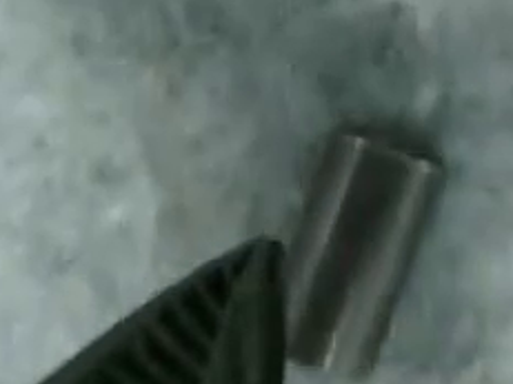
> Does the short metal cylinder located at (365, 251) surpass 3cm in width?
no
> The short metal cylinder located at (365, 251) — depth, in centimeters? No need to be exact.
14cm
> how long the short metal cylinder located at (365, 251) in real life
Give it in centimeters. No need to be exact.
3cm
